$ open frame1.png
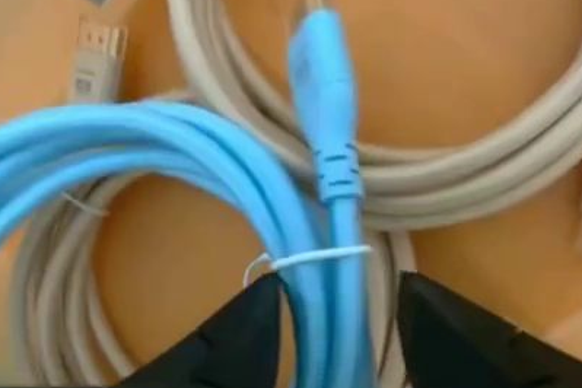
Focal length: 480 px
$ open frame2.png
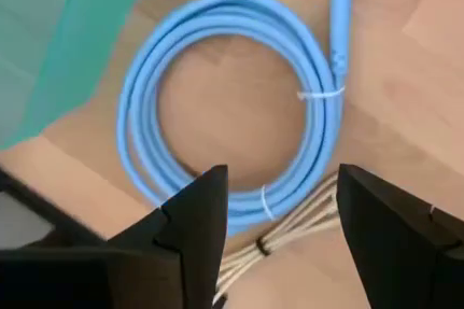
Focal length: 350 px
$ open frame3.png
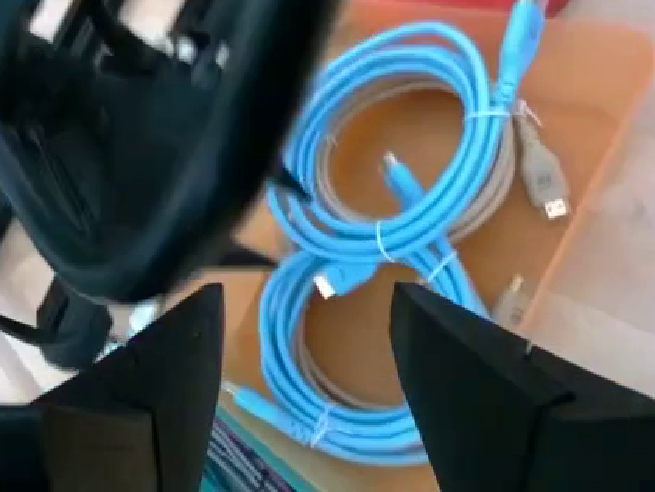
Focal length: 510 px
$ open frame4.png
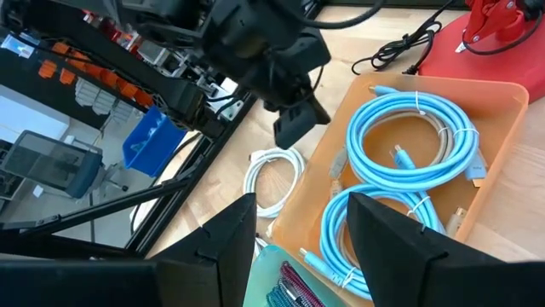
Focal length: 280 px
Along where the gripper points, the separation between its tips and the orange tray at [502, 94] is 0.171 metres.
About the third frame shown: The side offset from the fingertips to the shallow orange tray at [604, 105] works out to 0.184 metres to the right.
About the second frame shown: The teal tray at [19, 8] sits 0.247 metres from the gripper's fingertips.
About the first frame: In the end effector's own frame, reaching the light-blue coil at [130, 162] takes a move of 0.052 metres to the left, 0.024 metres up and 0.022 metres forward.
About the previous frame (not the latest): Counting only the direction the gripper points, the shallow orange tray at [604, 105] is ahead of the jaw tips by 0.189 metres.
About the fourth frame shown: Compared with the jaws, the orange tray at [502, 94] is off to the right.
